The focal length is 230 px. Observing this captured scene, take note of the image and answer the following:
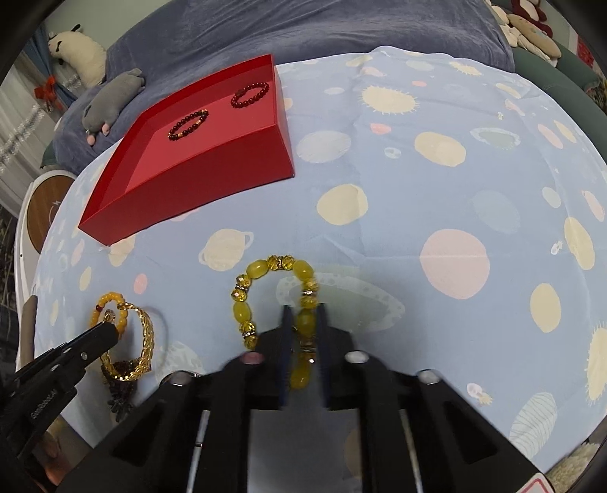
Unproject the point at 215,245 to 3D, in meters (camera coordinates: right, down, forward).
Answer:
(-0.066, -0.007, 0.164)

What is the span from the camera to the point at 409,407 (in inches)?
2.50

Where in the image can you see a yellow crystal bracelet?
(246, 314)

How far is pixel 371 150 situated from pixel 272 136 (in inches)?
3.24

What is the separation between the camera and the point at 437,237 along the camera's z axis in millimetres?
129

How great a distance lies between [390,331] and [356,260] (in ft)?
0.150

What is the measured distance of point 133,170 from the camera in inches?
10.28

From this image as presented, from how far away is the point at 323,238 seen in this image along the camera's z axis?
14.7 centimetres

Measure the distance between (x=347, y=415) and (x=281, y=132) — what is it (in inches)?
6.73

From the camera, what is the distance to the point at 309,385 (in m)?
0.111

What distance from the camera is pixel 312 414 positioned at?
104mm

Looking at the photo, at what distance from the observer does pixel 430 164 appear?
0.507 ft

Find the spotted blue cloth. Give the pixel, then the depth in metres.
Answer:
(455, 190), 0.140 metres

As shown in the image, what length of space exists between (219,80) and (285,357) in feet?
1.218

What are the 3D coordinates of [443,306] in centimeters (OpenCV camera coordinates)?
(7.7, 2.8, 11.2)

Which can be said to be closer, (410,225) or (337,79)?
(410,225)

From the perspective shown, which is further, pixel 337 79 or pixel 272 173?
pixel 337 79

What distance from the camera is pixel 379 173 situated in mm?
160

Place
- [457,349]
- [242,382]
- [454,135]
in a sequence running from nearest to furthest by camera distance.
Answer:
[242,382], [457,349], [454,135]
